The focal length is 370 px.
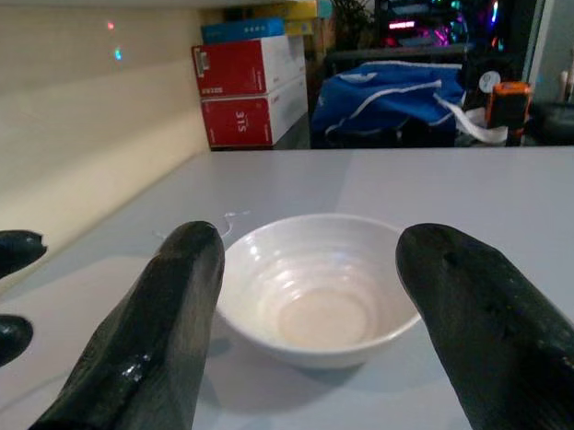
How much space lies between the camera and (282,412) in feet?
0.755

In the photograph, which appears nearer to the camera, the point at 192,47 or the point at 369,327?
the point at 369,327

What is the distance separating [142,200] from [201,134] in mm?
272

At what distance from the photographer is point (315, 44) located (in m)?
0.996

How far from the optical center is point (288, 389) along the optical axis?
243mm

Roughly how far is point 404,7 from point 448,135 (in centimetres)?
58.7

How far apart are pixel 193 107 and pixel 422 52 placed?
57.7 centimetres

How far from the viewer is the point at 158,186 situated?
2.126ft

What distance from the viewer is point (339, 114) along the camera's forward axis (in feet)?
2.578

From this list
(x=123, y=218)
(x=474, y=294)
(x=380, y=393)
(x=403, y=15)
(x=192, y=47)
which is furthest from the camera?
(x=403, y=15)

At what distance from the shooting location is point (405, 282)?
0.334 feet

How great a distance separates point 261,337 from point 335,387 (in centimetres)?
6.5

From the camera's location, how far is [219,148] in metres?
0.840

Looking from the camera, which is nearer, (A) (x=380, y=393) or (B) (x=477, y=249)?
(B) (x=477, y=249)

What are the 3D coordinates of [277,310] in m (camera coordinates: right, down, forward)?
(-0.007, 0.076, 0.299)

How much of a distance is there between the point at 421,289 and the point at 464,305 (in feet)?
0.064

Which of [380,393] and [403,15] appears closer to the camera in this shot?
[380,393]

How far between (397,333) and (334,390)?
67 millimetres

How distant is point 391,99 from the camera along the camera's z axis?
706 mm

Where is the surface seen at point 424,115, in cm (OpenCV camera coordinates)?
(25.7, -18.7, 69.8)

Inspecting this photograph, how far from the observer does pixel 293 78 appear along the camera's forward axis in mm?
896

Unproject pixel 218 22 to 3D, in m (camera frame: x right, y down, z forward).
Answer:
(-0.155, -0.439, 0.841)

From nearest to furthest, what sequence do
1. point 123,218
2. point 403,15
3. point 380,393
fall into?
point 380,393
point 123,218
point 403,15
